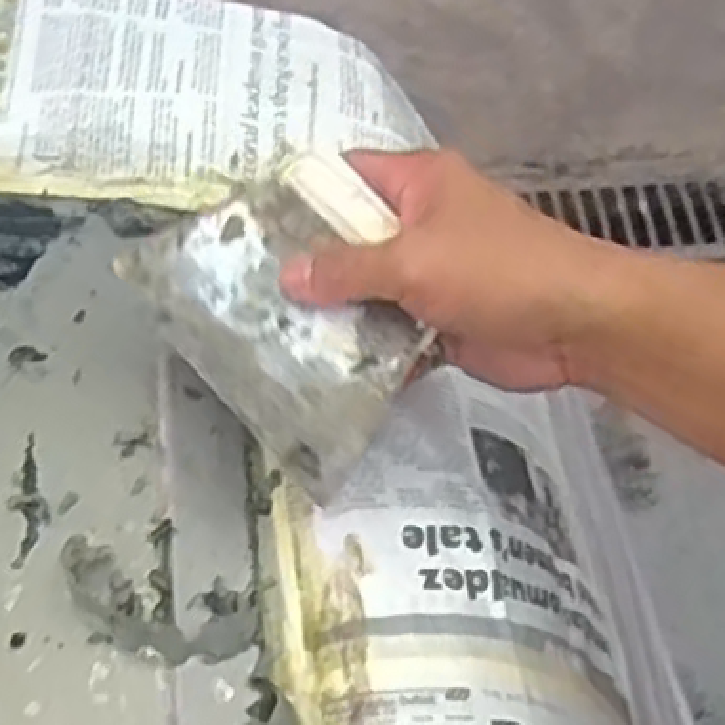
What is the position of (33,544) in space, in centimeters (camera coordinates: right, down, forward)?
(-13.4, 7.4, 44.0)

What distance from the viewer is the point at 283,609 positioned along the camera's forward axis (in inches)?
17.45

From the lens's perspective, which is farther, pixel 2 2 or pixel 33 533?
pixel 2 2

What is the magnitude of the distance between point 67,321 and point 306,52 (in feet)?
0.723

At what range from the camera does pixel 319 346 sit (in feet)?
1.437

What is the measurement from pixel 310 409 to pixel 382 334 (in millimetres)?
41

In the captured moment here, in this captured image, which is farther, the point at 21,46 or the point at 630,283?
the point at 21,46

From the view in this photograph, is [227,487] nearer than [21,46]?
Yes

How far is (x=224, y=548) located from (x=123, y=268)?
0.126 m

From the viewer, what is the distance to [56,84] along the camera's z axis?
590 mm

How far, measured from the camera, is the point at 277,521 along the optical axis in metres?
0.465

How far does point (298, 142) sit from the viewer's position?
59.0 cm

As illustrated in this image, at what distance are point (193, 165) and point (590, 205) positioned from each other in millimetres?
2182

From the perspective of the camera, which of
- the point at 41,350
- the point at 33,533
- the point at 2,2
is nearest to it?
the point at 33,533

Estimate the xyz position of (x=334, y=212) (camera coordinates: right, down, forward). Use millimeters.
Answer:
(-11, -60, 456)

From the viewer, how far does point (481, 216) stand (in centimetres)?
40.5

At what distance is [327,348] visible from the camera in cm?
43.7

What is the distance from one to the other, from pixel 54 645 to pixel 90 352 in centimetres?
14.1

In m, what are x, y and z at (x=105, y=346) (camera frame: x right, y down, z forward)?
(-0.117, -0.007, 0.499)

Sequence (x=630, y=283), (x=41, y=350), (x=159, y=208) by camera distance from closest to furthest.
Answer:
(x=630, y=283)
(x=41, y=350)
(x=159, y=208)

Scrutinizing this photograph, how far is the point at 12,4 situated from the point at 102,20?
0.053m

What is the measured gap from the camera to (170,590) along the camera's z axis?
43.2 centimetres

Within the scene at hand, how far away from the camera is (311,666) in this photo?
0.427 meters
